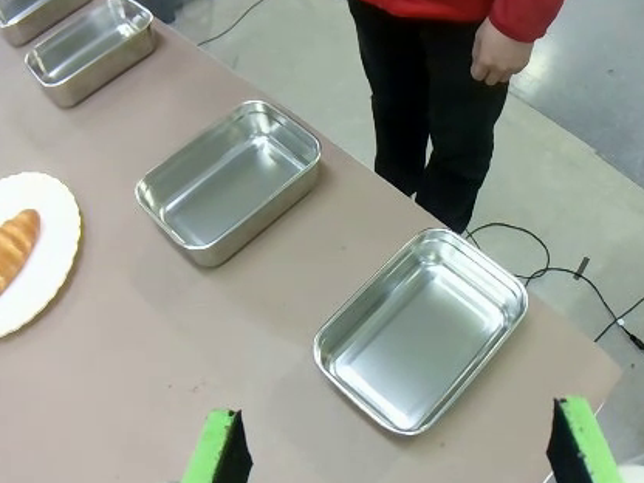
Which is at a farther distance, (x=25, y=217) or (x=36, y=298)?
(x=25, y=217)

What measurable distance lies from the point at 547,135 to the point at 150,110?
1.506 metres

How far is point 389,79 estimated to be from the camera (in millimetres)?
1156

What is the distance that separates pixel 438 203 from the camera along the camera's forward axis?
1369 millimetres

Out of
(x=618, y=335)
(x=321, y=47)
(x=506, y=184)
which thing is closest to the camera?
(x=618, y=335)

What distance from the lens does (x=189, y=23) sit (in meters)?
2.238

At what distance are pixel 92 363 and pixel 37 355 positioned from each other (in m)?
0.071

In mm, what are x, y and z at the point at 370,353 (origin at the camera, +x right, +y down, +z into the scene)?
(46, 108, 527)

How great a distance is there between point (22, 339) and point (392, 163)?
3.588 ft

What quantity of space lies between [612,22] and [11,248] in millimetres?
2498

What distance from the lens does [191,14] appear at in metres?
2.274

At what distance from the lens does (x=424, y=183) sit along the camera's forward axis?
4.508 feet

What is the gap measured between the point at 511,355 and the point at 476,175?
80.6cm

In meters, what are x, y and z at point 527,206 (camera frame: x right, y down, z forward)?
(0.639, -0.113, 1.667)

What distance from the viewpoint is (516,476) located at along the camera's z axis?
45.5cm

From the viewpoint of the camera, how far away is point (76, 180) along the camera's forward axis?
0.663 meters

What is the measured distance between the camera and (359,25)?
1059mm

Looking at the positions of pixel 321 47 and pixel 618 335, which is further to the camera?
pixel 321 47

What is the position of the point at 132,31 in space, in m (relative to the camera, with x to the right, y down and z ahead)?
(-0.298, -0.325, 0.795)

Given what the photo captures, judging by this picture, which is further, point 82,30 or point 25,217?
point 82,30

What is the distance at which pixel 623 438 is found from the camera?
1.266 meters

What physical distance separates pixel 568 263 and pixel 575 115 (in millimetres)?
643

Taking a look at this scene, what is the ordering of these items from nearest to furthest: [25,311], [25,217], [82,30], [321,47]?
[25,311] < [25,217] < [82,30] < [321,47]
